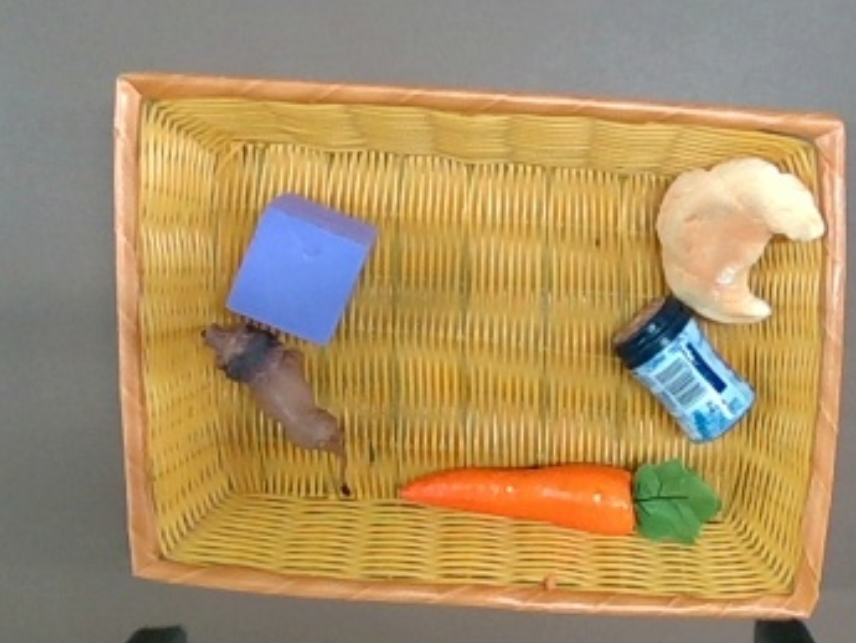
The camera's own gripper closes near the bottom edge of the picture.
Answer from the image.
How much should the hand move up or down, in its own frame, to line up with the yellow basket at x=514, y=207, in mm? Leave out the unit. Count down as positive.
-59
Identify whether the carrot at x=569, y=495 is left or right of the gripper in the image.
right
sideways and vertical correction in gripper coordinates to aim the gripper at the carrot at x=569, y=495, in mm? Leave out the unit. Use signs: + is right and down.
32, 110
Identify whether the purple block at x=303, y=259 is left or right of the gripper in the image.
left
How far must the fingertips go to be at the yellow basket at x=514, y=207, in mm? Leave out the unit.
428
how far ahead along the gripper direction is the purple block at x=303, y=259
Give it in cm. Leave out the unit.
36.3
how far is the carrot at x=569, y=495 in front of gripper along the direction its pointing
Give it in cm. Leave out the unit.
39.6
